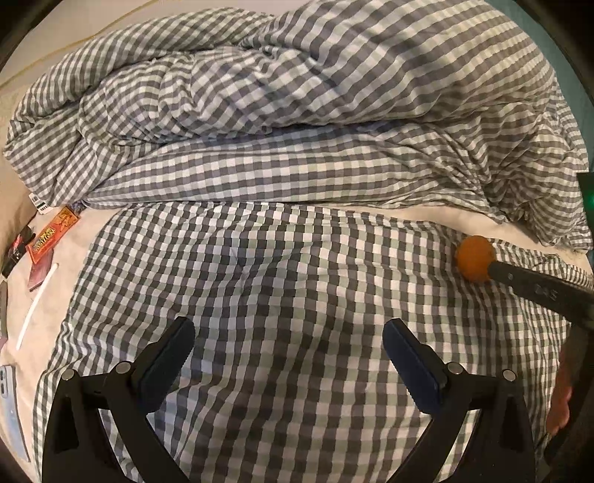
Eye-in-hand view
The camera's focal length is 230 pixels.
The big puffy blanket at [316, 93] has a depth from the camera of 16.1 centimeters.
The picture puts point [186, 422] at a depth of 12.4 centimeters.
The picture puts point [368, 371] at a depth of 15.9 centimeters.
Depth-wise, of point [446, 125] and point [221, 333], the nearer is point [221, 333].
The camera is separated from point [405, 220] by 26.5 centimeters.
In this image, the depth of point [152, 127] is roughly 22.1 centimeters.
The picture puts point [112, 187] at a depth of 25.6 centimeters.
